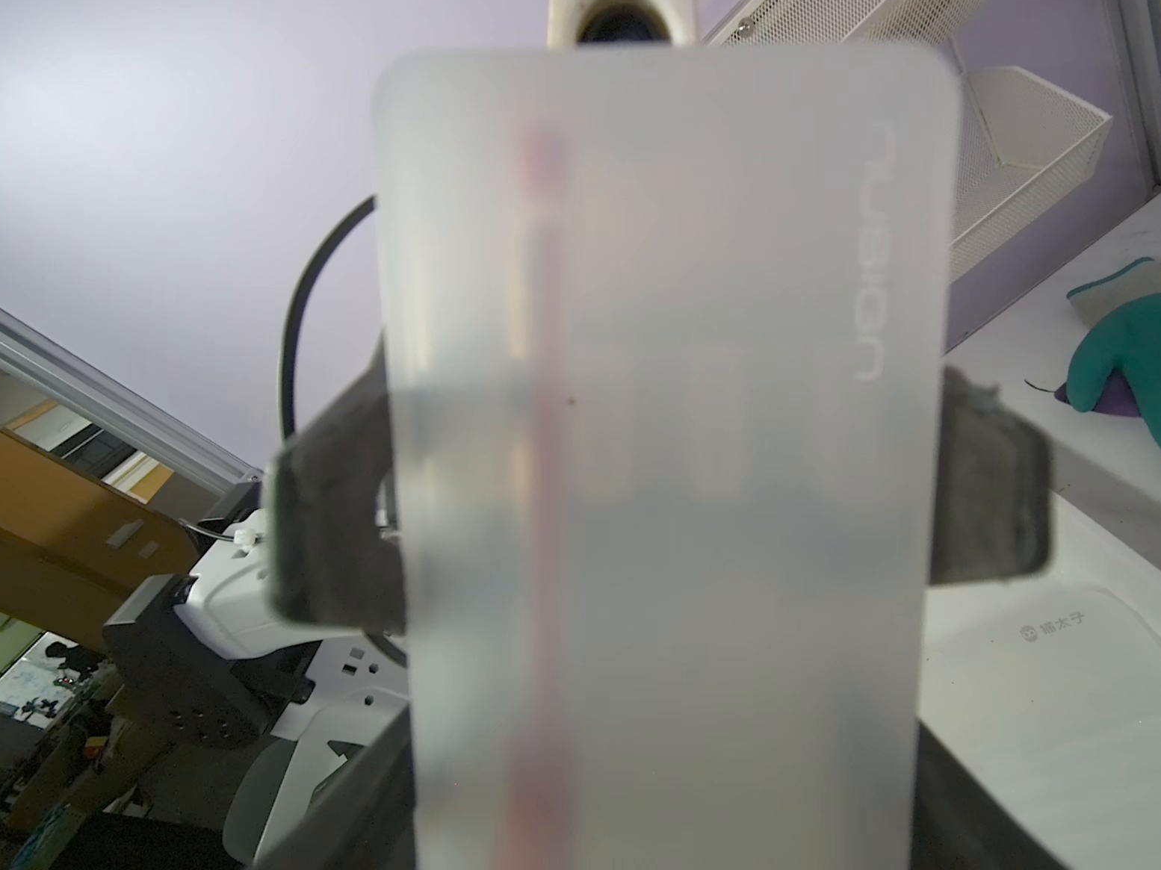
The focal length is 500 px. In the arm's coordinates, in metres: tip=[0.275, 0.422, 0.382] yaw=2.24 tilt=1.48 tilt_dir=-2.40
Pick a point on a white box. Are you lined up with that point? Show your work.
White box: at (1106, 673)
Spot straight below the gripper: (651, 697)
Error right in the image: about 0.096 m
Error up in the image: about 0.128 m
Image right, in the arm's axes = (cos(yaw), sin(yaw)) = (cos(2.24), sin(2.24)) = (-0.620, 0.784)
Image up, in the arm's axes = (-sin(yaw), cos(yaw)) = (-0.784, -0.620)
Move = error right * image right + error up * image up = 0.096 * (-0.620, 0.784) + 0.128 * (-0.784, -0.620) = (-0.160, -0.004) m
Target = tip + move = (0.275, 0.422) + (-0.160, -0.004) = (0.115, 0.418) m
Distance to move = sqrt((-0.160)^2 + (-0.004)^2) = 0.160 m
Lined up (within 0.02 m)? 0.160 >= 0.02, so no
